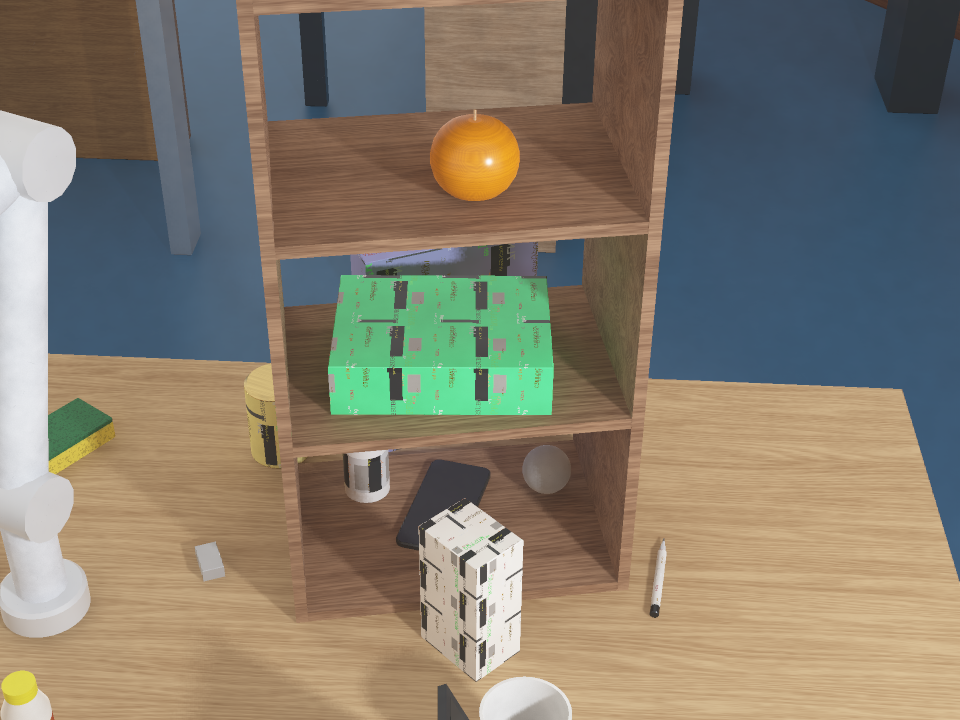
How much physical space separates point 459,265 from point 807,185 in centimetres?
236.8

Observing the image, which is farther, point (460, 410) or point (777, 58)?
point (777, 58)

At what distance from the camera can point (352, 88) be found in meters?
4.270

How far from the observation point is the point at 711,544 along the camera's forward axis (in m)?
1.624

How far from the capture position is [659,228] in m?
1.297

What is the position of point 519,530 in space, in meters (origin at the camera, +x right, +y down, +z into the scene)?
(0.045, 0.193, 1.622)

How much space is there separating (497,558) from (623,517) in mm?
182

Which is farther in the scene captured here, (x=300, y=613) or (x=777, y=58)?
(x=777, y=58)

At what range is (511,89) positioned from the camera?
3.263 metres

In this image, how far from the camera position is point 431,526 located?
1.412 metres

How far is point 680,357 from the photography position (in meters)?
3.160

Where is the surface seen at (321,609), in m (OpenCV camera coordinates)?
(-0.168, 0.265, 1.520)

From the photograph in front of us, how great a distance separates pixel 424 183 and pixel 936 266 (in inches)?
95.52

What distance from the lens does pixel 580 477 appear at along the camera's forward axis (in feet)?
5.570

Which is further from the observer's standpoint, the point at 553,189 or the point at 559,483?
the point at 559,483

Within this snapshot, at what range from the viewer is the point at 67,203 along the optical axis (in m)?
3.698

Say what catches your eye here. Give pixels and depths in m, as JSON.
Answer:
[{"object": "block", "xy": [209, 561], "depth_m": 1.574}, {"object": "ball", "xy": [546, 469], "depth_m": 1.637}]

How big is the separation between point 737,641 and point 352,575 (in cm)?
41.9
